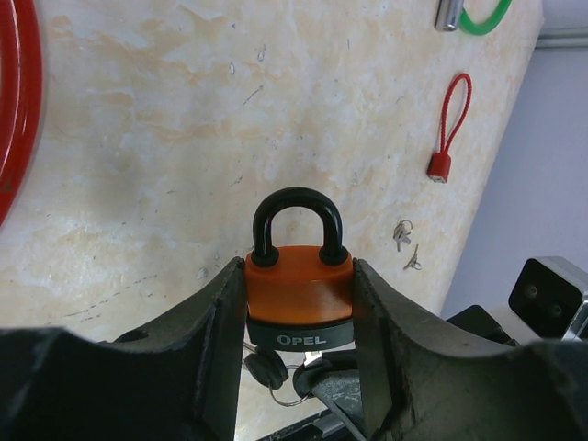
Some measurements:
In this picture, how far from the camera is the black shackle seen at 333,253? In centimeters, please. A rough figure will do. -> roughly 13 centimeters
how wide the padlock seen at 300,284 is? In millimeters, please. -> roughly 40 millimeters
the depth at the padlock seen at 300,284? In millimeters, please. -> roughly 131 millimeters
